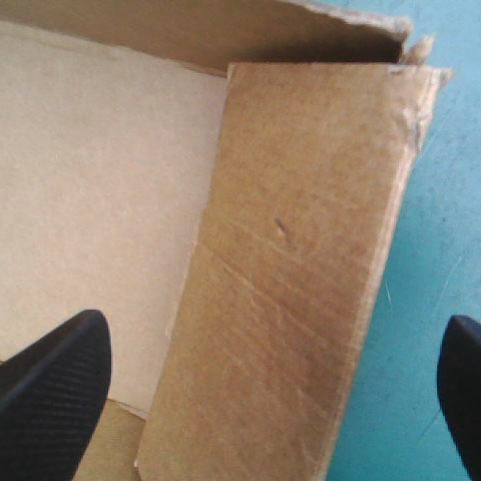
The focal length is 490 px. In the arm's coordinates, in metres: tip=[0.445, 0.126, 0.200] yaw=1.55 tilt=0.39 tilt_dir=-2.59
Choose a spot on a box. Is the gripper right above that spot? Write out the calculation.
Box: at (98, 109)
Going straight down, the gripper lands at: (325, 276)
Offset right in the image ≈ -0.115 m
Offset up in the image ≈ 0.080 m
Image right, in the arm's axes = (cos(yaw), sin(yaw)) = (cos(1.55), sin(1.55)) = (0.021, 1.000)
Image up, in the arm's axes = (-sin(yaw), cos(yaw)) = (-1.000, 0.021)
Move = offset right · image right + offset up · image up = -0.115 · (0.021, 1.000) + 0.080 · (-1.000, 0.021) = (-0.082, -0.113) m
Goal = tip + move = (0.445, 0.126) + (-0.082, -0.113) = (0.363, 0.013) m
Distance to move = √((-0.082)² + (-0.113)²) = 0.140 m
Lined up (within 0.02 m)? 0.140 ≥ 0.02, so no
